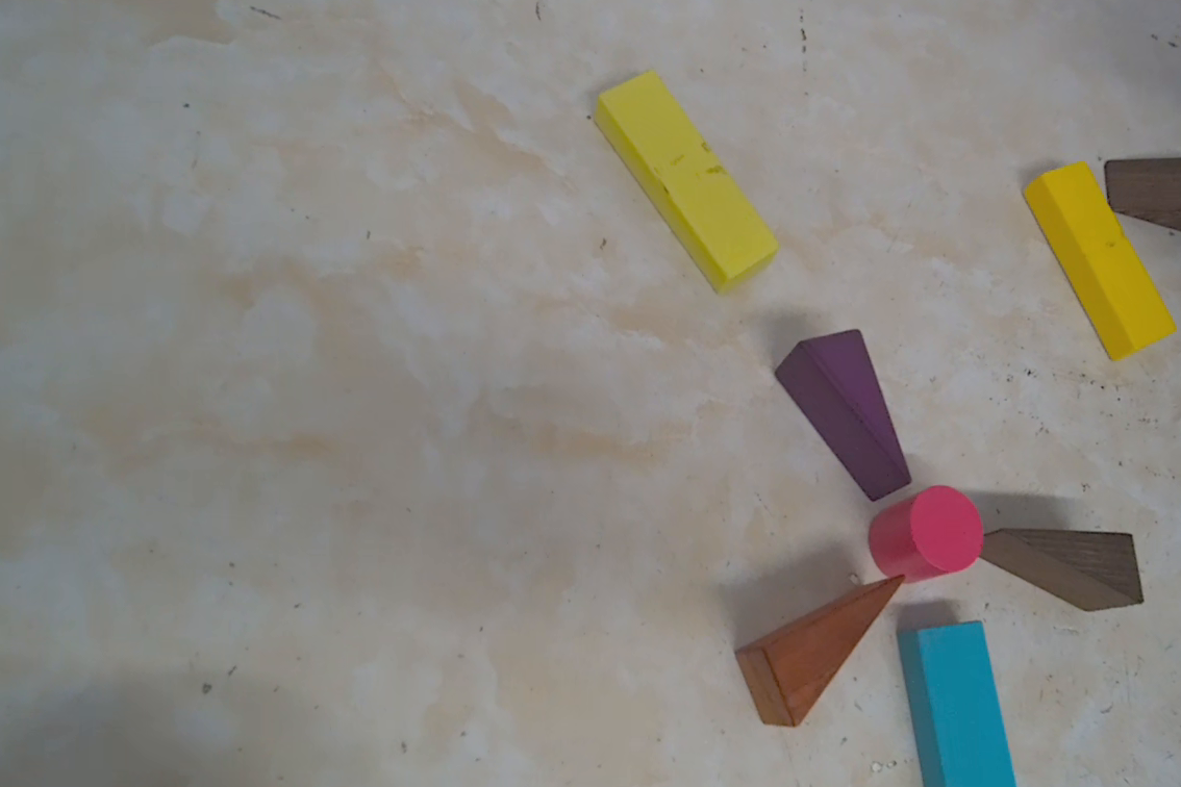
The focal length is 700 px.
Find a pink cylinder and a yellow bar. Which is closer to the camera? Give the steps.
Pink cylinder: at (927, 538), depth ≈ 24.9 cm
Yellow bar: at (656, 138), depth ≈ 28.2 cm
Comparison: 24.9 < 28.2
Closer: pink cylinder
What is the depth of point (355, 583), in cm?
22.5
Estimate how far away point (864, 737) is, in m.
0.26
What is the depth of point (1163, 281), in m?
0.35
